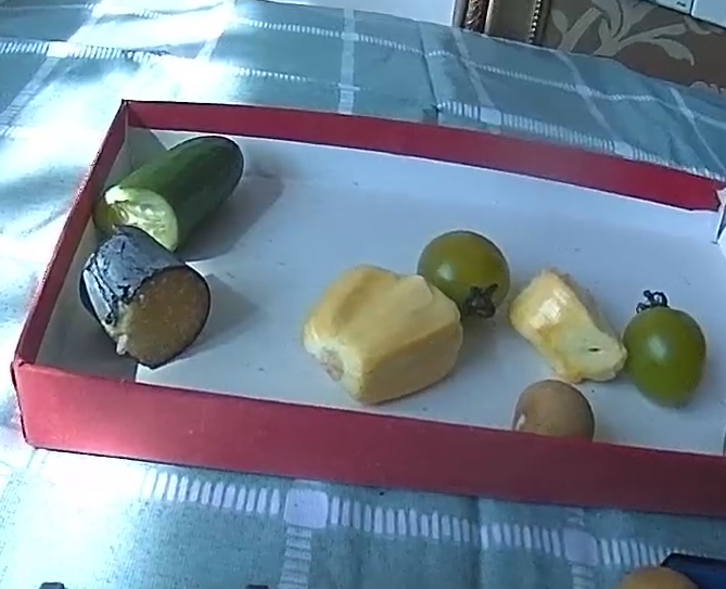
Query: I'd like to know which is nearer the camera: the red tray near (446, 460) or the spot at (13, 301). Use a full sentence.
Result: The nearer to the camera, of the red tray near (446, 460) and the spot at (13, 301), is the red tray near (446, 460).
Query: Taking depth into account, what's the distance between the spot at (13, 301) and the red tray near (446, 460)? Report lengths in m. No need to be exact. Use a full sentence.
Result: From the spot at (13, 301) to the red tray near (446, 460) it is 0.17 meters.
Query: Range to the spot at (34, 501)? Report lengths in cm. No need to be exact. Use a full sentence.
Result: The camera sees the spot at (34, 501) at a depth of 21 centimeters.
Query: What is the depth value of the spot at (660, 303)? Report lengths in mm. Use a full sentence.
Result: Looking through the camera, the spot at (660, 303) is about 300 millimeters away.
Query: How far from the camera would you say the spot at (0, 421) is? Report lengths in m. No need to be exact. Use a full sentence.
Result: Seen from the camera, the spot at (0, 421) lies at a depth of 0.23 meters.
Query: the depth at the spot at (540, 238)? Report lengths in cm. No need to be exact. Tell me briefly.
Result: The spot at (540, 238) is at a depth of 38 centimeters.
